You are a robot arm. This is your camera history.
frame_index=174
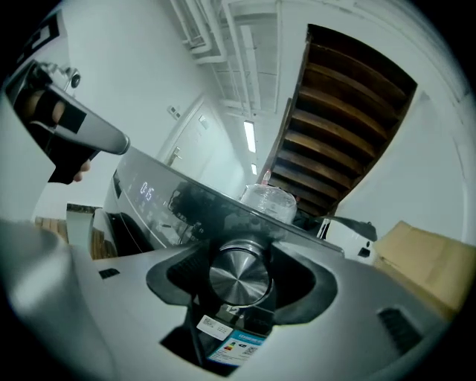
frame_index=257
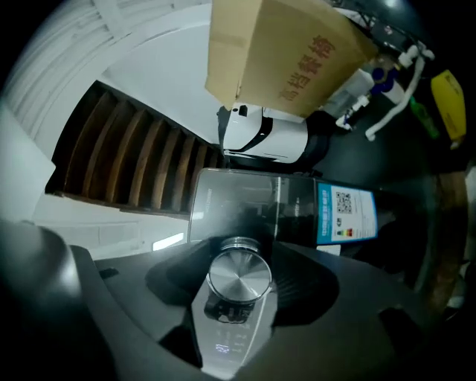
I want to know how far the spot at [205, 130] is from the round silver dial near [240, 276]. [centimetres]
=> 191
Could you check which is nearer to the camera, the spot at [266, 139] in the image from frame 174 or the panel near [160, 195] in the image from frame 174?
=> panel near [160, 195] in the image from frame 174
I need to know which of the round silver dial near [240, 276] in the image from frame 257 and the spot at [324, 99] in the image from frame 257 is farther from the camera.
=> spot at [324, 99] in the image from frame 257
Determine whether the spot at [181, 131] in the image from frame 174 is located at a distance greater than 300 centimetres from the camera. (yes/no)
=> No
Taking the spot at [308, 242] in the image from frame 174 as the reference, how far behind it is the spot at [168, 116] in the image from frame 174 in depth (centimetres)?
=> 104
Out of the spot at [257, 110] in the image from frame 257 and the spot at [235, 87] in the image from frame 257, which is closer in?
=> spot at [235, 87] in the image from frame 257
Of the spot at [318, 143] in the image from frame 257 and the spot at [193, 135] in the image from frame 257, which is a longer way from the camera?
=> spot at [193, 135] in the image from frame 257
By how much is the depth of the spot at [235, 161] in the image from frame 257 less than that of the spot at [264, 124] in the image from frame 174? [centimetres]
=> 88
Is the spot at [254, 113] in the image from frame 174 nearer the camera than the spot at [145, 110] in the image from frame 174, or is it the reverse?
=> spot at [145, 110] in the image from frame 174
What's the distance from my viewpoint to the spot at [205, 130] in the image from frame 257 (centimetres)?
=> 161
